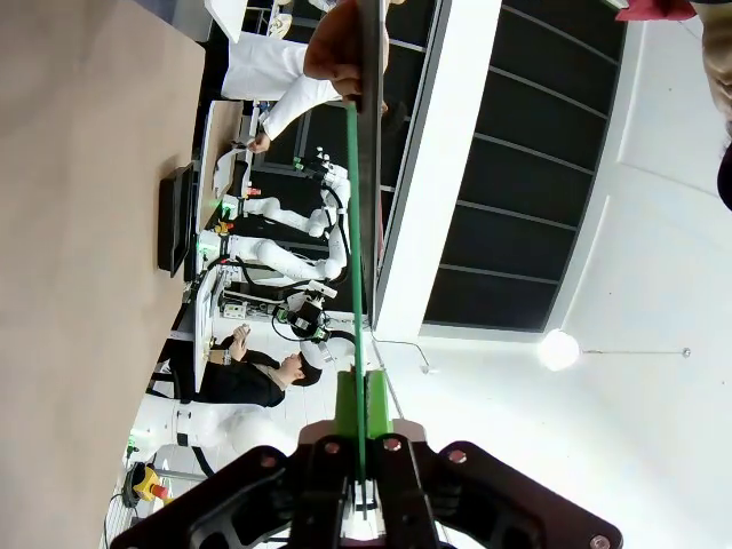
Prompt: Taking 6 feet as the threshold, is the point at 653,451 beyond it from the camera?
Response: yes

Prompt: Taking 30 feet as the threshold, is the point at 594,463 beyond it from the camera?
Response: no

Prompt: Taking 0.42 feet as the threshold, is the point at 52,479 beyond it from the camera?
Response: yes

Prompt: Taking 1 foot as the threshold, is the point at 138,152 beyond it from the camera?
Response: yes

Prompt: Taking 20 feet as the threshold, is the point at 536,24 beyond it from the camera?
Response: no

Prompt: Taking 5 feet as the threshold, is the point at 152,495 beyond it from the camera?
Response: no

Prompt: What's the range from the camera to the point at 626,325 (feet)? Leave out the unit.
Response: 14.9

